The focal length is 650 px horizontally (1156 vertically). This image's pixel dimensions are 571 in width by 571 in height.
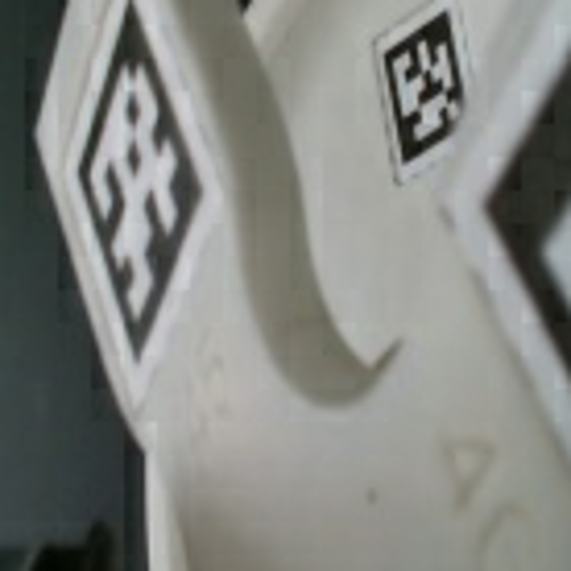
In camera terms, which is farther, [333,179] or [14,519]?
[14,519]

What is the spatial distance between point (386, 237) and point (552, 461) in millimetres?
150

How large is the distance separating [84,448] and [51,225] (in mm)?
47

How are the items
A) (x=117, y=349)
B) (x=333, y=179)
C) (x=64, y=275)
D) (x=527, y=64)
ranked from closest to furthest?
(x=527, y=64) → (x=117, y=349) → (x=333, y=179) → (x=64, y=275)

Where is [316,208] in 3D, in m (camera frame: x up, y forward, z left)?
(0.013, 0.200, -0.010)

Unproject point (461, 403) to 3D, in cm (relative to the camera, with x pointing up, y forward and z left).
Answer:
(-0.6, 5.4, -1.5)

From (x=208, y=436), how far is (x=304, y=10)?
0.141 meters

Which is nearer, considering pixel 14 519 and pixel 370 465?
pixel 370 465

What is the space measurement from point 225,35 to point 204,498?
1.14 inches

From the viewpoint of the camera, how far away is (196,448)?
0.071 meters

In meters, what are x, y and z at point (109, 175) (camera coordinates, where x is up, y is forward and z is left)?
(0.008, 0.091, 0.024)

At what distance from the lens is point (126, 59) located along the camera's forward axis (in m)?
0.080

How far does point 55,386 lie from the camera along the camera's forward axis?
239 millimetres

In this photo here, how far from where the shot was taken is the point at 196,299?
0.229ft

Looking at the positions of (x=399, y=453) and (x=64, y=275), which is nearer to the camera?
(x=399, y=453)

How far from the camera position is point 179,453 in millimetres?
74

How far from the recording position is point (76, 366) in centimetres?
23.7

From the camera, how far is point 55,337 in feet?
0.788

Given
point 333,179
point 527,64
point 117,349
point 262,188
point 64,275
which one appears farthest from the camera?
point 64,275

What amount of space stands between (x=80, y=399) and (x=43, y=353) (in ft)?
0.061

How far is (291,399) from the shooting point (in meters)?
0.061

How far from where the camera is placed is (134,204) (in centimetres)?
8.8

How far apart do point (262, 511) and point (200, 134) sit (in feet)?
0.074
